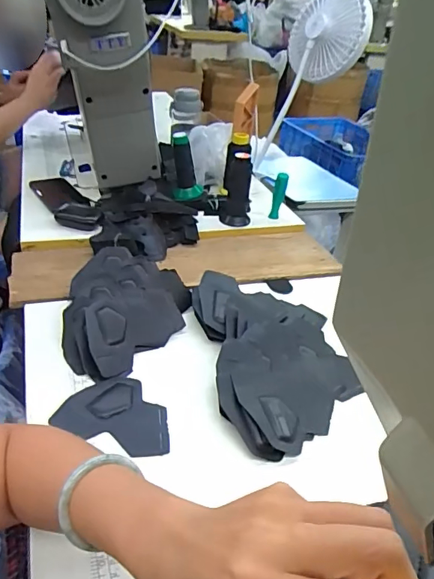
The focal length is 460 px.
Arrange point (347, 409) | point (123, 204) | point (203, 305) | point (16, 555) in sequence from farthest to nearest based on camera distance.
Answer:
point (123, 204)
point (203, 305)
point (347, 409)
point (16, 555)

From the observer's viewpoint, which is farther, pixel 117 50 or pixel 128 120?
pixel 128 120

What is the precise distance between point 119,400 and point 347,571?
37.8 cm

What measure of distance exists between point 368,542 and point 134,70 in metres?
0.823

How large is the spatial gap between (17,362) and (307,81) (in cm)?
91.9

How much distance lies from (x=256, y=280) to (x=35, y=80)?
917 millimetres

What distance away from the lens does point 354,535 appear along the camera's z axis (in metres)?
0.163

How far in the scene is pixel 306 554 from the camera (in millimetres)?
163

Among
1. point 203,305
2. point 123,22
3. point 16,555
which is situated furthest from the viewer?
point 123,22

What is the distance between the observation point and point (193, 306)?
2.076 ft

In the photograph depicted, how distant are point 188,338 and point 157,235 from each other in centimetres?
27.1

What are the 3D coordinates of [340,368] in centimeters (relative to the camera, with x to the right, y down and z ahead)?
(15.5, 10.1, 58.0)

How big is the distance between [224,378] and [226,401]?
27 mm

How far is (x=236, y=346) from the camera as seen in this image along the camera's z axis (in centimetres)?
55.4

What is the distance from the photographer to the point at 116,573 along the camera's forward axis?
0.353 m

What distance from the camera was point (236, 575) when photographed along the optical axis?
0.158m

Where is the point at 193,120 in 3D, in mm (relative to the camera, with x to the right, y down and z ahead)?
(-58, -407, 1131)

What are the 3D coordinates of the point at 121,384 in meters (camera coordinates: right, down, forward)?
(-0.111, 0.111, 0.520)

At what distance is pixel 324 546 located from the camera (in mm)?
163

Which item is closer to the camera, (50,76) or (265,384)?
(265,384)

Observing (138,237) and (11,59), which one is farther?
(11,59)

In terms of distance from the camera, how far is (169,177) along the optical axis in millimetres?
1020

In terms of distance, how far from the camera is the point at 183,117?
3.725 feet
